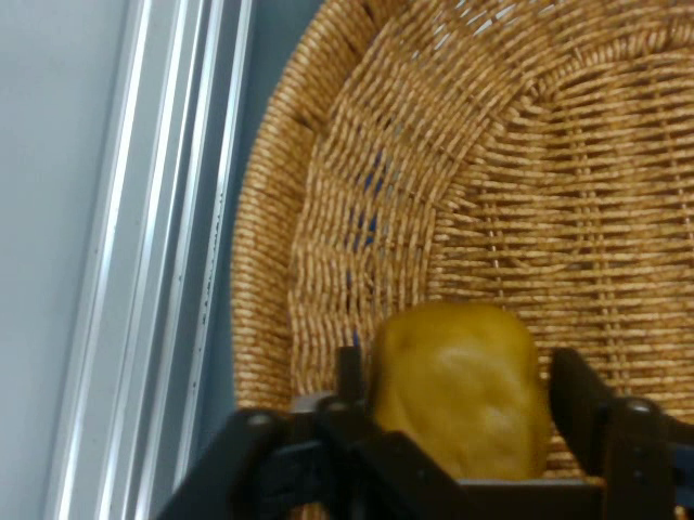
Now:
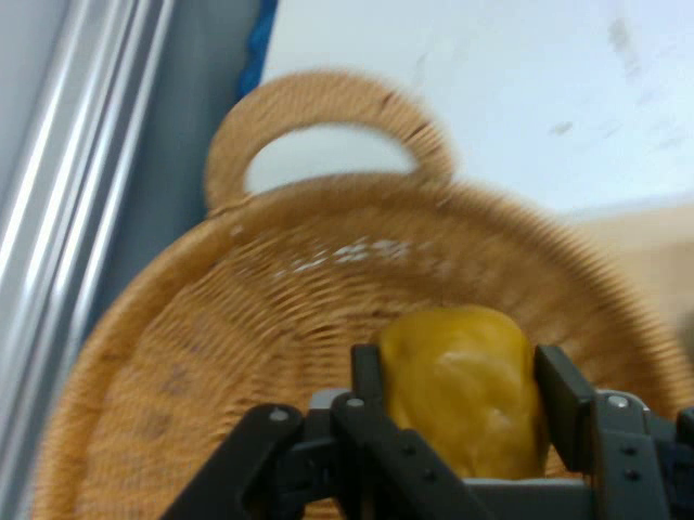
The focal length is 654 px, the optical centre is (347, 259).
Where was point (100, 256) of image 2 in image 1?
[236, 98]
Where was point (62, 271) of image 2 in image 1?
[198, 112]
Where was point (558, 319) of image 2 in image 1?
out of view
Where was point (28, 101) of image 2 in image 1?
out of view
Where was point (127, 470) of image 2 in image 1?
[333, 285]
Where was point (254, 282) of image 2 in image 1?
[476, 16]
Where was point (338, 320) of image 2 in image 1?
[601, 64]
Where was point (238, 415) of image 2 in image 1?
[464, 213]
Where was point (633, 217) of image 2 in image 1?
out of view
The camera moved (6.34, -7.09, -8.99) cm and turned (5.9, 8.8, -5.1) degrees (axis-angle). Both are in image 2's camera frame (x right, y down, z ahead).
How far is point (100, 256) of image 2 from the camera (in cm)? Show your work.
Same point in image 1: (236, 98)
Lens distortion: small
With the camera's turn undone = (236, 98) rotated by (-5.9, -8.8, 5.1) degrees = (145, 150)
Parallax in y = 150 − 256 = -106 px
Pixels from centre = 150 − 259 = -109 px
Depth = (focal length × move down − pixels from centre × move ahead) ÷ parallax = (654 × (-7.09) − (-109) × (-8.99)) ÷ (-106) = (-4636.86 − 979.91) ÷ (-106) = -5616.77 ÷ (-106) = 53.0 cm
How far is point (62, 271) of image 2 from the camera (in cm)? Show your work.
Same point in image 1: (198, 112)
Lens distortion: small
With the camera's turn undone = (198, 112) rotated by (-5.9, -8.8, 5.1) degrees = (103, 159)
Parallax in y = 159 − 271 = -112 px
Pixels from centre = 159 − 259 = -100 px
Depth = (focal length × move down − pixels from centre × move ahead) ÷ parallax = (654 × (-7.09) − (-100) × (-8.99)) ÷ (-112) = (-4636.86 − 899) ÷ (-112) = -5535.86 ÷ (-112) = 49.4 cm
